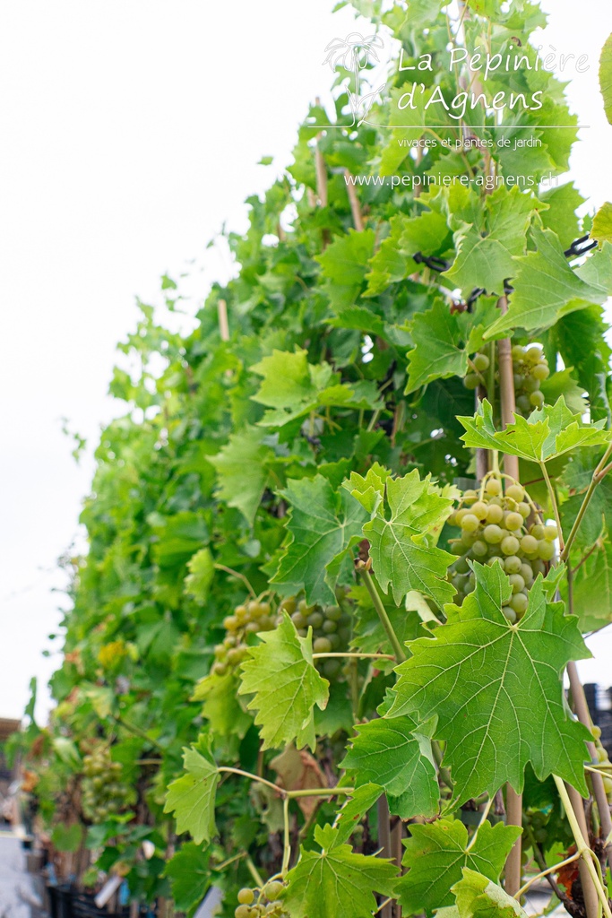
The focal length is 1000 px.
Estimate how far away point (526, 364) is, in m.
0.97
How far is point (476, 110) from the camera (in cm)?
100.9
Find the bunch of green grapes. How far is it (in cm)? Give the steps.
Pixel: (500, 541)
Edge pixels: (487, 480), (519, 617)
Apparent span = √((519 − 487)² + (617 − 480)²) = 141 px
Physical span ≈ 11.7 cm
Depth = focal length × physical span / apparent span = 1000 × 11.7 / 141 = 83.0 cm
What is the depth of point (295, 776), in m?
1.16
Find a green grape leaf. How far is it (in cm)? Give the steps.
Pixel: (497, 689)
Edge pixels: (477, 565), (518, 791)
Apparent span = √((518 − 477)² + (791 − 565)²) = 230 px
Physical span ≈ 15.6 cm
Depth = focal length × physical span / apparent span = 1000 × 15.6 / 230 = 67.8 cm
